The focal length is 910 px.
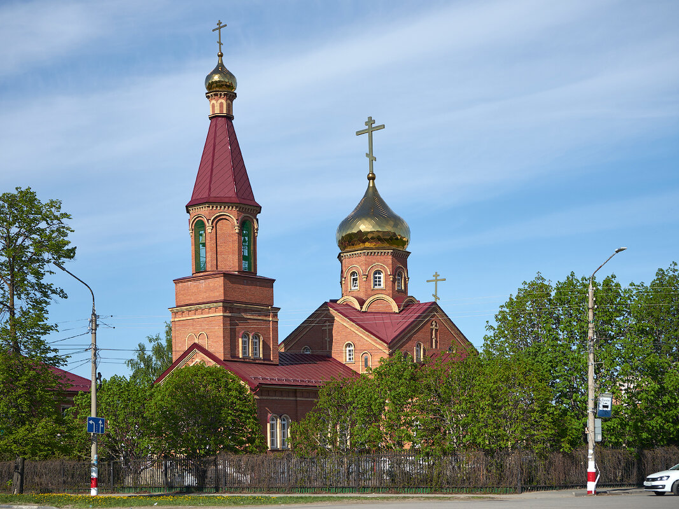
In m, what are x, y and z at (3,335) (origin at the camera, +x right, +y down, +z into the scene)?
(-12.31, 2.97, 33.21)

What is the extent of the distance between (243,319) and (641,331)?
1819cm

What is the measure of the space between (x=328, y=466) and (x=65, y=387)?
35.3 ft

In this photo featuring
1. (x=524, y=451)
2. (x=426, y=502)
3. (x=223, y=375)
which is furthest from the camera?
(x=223, y=375)

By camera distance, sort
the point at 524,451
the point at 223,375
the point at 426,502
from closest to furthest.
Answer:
1. the point at 426,502
2. the point at 524,451
3. the point at 223,375

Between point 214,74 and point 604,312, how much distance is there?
21.9m

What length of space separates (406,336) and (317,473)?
17.2 metres

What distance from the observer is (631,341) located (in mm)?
35886

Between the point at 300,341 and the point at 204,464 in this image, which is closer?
the point at 204,464

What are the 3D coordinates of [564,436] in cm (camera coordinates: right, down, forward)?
(886, 719, 3570)

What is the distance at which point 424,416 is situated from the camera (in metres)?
33.3

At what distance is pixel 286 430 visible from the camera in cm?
4238

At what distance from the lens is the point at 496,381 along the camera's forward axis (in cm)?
3293

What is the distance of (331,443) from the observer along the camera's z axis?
115 feet

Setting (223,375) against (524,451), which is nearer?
(524,451)

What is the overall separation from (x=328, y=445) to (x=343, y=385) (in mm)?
2818

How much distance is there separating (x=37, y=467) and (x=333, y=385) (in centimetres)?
1222

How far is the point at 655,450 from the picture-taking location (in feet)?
111

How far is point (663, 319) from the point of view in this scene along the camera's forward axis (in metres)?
45.7

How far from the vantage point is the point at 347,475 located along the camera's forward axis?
31937 millimetres

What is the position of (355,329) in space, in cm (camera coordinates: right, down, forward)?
(85, 404, 4850)

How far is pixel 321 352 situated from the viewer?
4953 centimetres

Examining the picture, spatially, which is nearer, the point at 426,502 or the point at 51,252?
the point at 426,502
